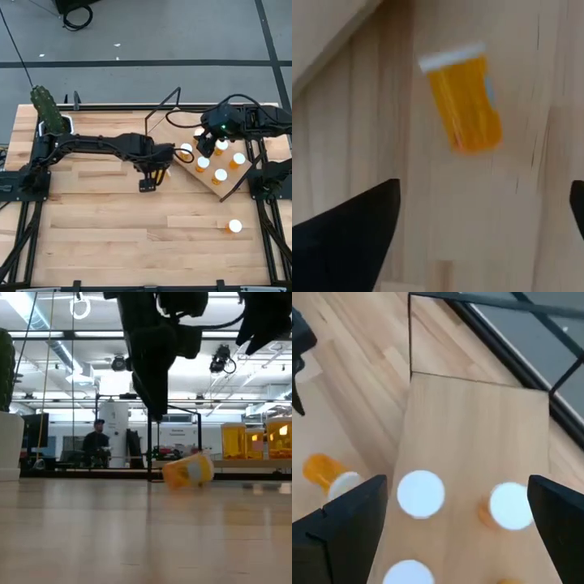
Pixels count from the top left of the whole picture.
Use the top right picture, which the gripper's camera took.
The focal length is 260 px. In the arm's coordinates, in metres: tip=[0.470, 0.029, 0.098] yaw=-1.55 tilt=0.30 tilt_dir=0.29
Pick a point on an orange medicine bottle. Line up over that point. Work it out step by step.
Orange medicine bottle: pixel (461, 97)
Going straight down, the gripper lands at: (491, 164)
Gap right in the picture: about -0.021 m
Gap up in the picture: about 0.052 m
Picture right, in the arm's axes = (cos(yaw), sin(yaw)) = (cos(-1.55), sin(-1.55)) = (0.021, -1.000)
Picture up, in the arm's axes = (-sin(yaw), cos(yaw)) = (1.000, 0.021)
Move = gap right * picture right + gap up * picture up = -0.021 * (0.021, -1.000) + 0.052 * (1.000, 0.021) = (0.052, 0.022) m
Target = tip + move = (0.470, 0.029) + (0.052, 0.022) = (0.522, 0.051) m
Length of the move = sqrt(0.052^2 + 0.022^2) = 0.056 m
Lined up before moving (within 0.02 m)? 0.056 >= 0.02, so no
